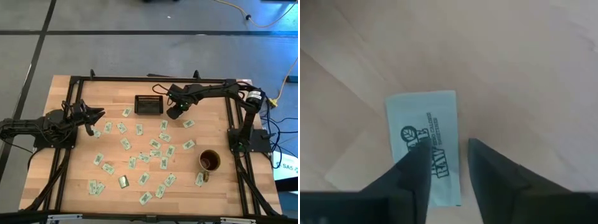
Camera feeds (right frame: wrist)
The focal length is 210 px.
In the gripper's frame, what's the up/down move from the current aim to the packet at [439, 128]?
up by 1.6 cm

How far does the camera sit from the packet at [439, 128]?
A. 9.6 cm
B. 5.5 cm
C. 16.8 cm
A.

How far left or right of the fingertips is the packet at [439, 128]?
left by 0.4 cm

